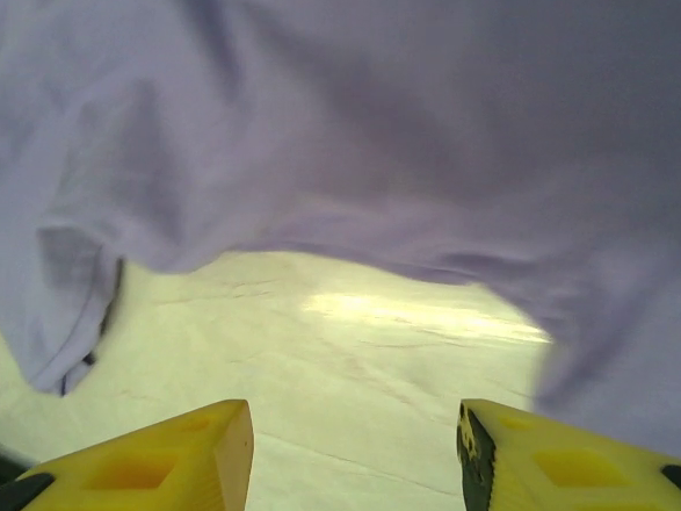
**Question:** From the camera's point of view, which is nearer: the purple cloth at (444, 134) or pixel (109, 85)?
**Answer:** The purple cloth at (444, 134).

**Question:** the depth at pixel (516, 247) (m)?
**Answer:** Approximately 0.144 m.

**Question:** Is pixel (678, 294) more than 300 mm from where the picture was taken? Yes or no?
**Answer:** No.

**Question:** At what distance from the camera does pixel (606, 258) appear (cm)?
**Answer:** Approximately 13.4 cm.

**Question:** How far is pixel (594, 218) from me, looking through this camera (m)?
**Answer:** Approximately 0.132 m.

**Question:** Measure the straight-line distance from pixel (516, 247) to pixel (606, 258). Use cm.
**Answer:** Approximately 2.5 cm.

